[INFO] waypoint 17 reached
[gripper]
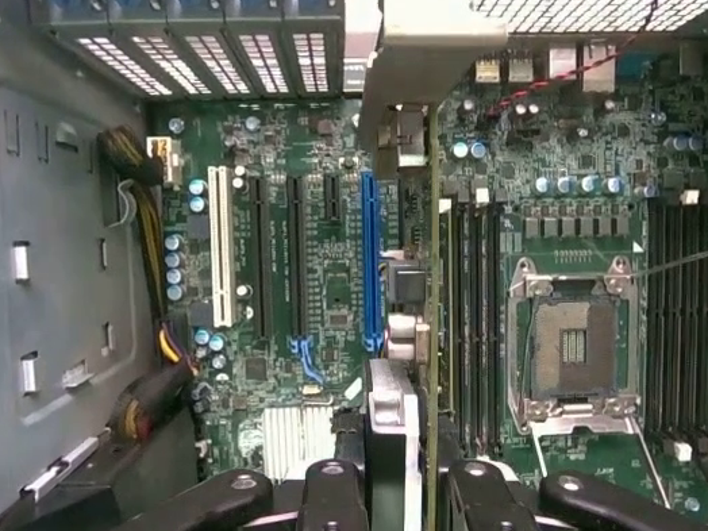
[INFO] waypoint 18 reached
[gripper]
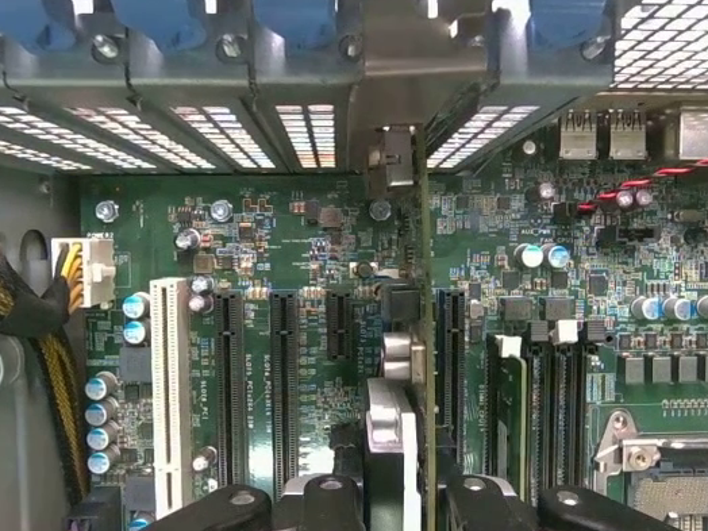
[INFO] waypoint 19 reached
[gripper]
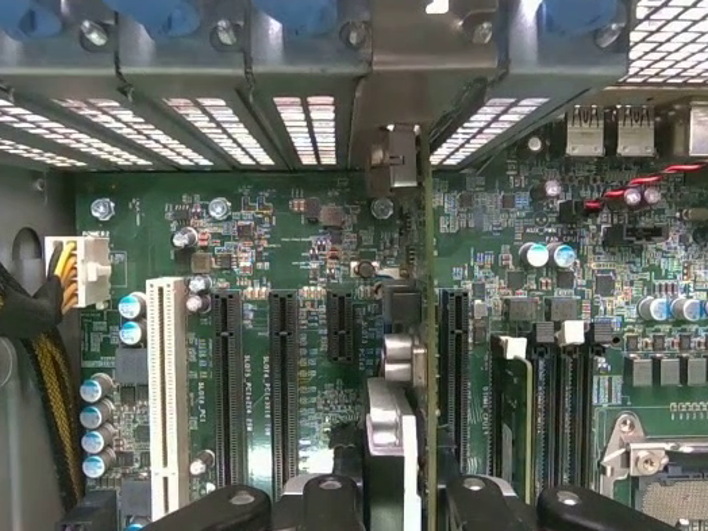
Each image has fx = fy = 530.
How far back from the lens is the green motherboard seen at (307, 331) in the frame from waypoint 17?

Approximately 294 mm

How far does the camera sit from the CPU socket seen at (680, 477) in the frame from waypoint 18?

Approximately 203 mm

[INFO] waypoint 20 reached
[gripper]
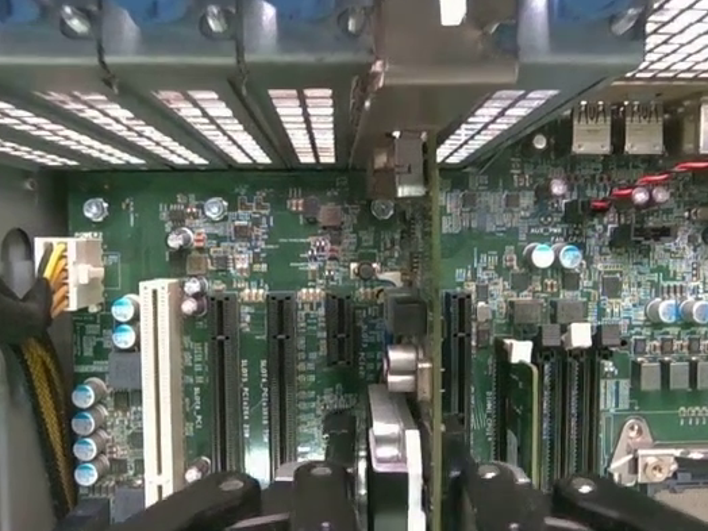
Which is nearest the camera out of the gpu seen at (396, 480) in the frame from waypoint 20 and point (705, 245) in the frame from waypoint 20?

The gpu seen at (396, 480) in the frame from waypoint 20

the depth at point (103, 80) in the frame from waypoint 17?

Approximately 244 mm

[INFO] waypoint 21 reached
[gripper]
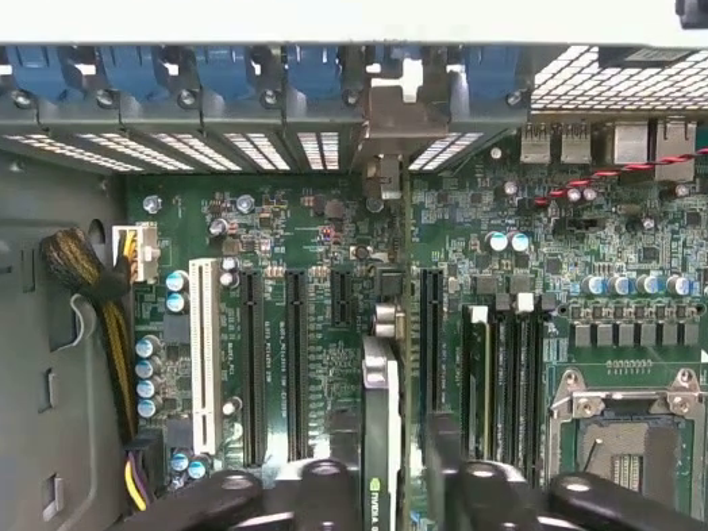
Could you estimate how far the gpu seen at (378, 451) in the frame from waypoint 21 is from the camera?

Approximately 180 mm

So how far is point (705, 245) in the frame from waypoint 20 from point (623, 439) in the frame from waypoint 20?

Approximately 78 mm

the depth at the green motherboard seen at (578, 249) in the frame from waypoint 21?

Approximately 247 mm

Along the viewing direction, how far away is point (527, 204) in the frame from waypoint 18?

Approximately 201 mm

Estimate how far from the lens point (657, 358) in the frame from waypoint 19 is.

Approximately 194 mm

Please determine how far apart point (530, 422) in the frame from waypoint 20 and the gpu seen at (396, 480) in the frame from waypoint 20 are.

Approximately 64 mm

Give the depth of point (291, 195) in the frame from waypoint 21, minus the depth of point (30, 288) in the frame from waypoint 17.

60 mm

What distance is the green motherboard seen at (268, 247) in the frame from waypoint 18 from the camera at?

Approximately 199 mm

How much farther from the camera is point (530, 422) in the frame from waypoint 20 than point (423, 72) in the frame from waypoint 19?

77 mm

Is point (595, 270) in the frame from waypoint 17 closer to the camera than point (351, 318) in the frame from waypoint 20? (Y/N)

N

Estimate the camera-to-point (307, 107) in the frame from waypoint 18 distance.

Approximately 105 mm

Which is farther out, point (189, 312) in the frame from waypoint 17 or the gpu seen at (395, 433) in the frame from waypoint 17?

Point (189, 312) in the frame from waypoint 17

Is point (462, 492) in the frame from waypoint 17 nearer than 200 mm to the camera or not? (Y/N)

Y

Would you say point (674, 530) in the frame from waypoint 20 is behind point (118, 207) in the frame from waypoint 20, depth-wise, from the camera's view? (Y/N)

N

